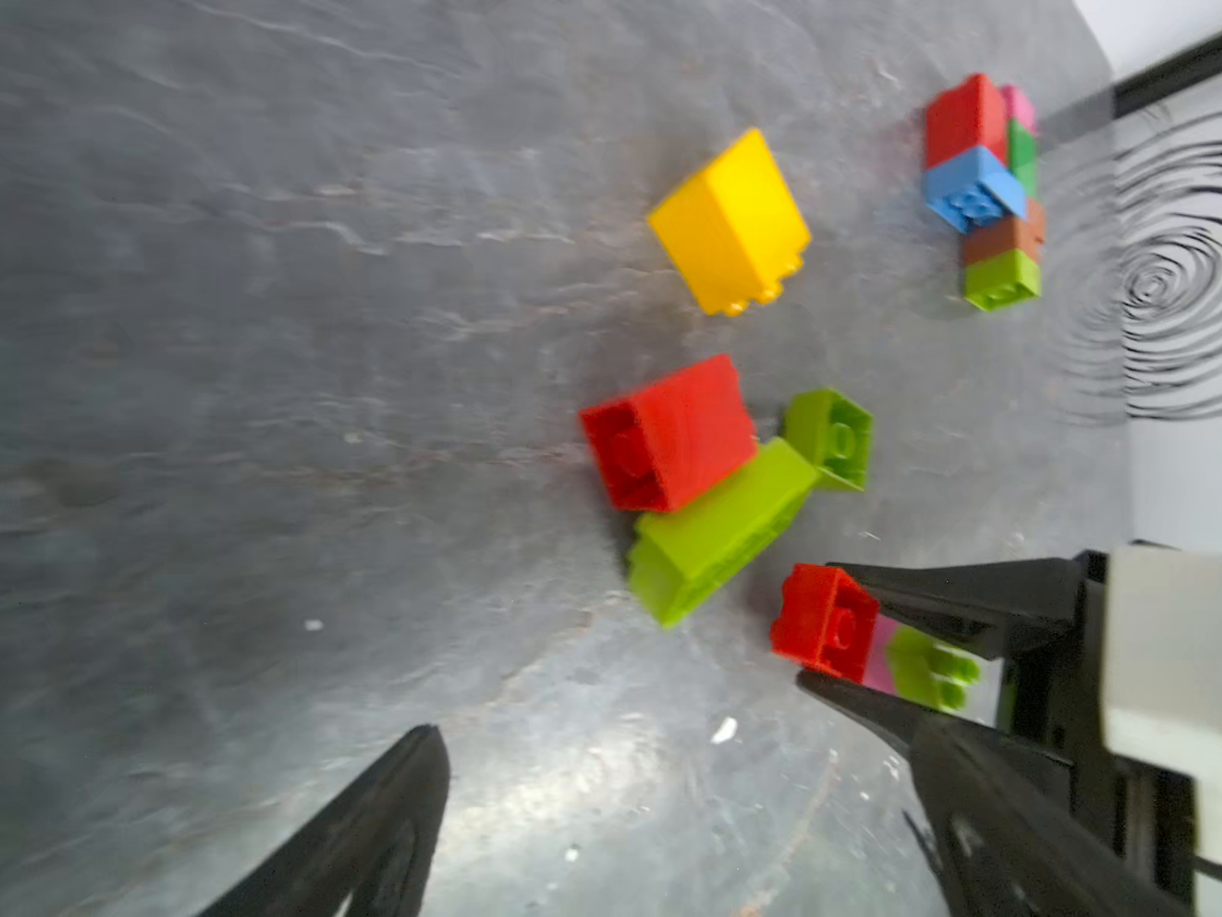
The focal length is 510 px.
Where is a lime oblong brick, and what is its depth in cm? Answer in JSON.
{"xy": [717, 527], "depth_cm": 14.9}
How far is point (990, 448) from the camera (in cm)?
34.9
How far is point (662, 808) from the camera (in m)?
0.172
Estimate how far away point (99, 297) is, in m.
0.097
